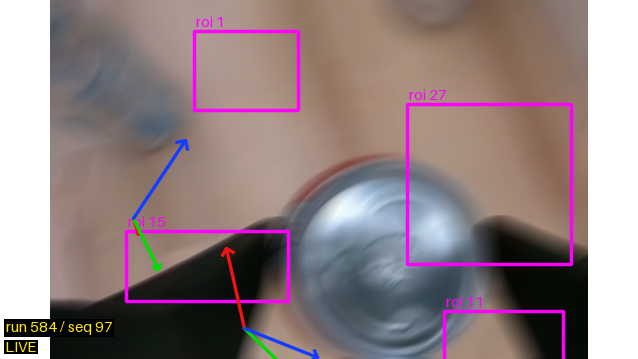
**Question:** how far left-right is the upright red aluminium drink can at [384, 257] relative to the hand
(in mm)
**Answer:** left 2

